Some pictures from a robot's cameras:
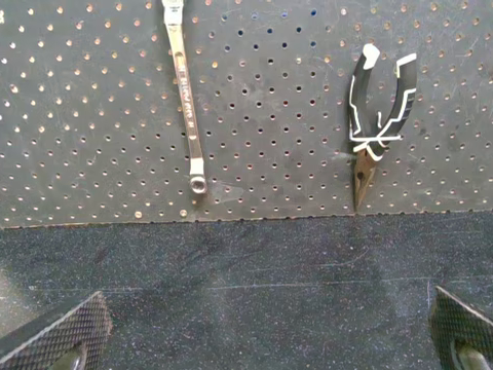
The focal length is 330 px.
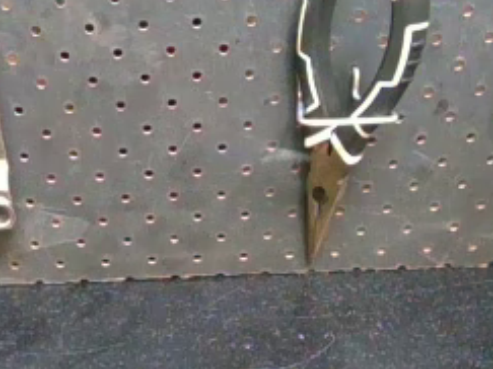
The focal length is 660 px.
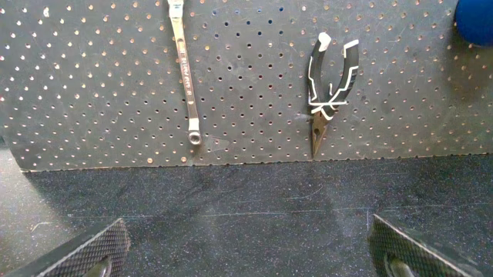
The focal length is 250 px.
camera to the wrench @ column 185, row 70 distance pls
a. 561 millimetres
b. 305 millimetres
b. 305 millimetres
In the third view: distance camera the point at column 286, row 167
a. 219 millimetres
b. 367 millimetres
b. 367 millimetres
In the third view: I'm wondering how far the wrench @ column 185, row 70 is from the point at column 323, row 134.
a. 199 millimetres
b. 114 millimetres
a. 199 millimetres
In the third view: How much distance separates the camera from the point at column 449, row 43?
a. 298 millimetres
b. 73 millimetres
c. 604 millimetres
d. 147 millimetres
a. 298 millimetres
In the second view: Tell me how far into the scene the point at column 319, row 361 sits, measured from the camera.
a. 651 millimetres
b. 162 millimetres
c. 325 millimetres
c. 325 millimetres
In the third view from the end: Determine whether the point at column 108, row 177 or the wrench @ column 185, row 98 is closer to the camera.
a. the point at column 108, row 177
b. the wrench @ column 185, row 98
b. the wrench @ column 185, row 98
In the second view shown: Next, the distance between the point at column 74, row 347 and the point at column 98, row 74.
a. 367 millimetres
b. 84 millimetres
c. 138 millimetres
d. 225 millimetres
c. 138 millimetres
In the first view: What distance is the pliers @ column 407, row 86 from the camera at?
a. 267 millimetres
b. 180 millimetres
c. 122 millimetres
a. 267 millimetres
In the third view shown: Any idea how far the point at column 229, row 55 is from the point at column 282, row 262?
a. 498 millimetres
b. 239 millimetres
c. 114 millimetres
b. 239 millimetres
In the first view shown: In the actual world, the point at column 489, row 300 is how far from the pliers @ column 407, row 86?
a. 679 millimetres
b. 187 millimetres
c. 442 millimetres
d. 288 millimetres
b. 187 millimetres
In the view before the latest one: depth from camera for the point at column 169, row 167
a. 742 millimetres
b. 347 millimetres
b. 347 millimetres
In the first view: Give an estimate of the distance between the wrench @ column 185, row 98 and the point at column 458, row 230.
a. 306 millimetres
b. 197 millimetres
a. 306 millimetres
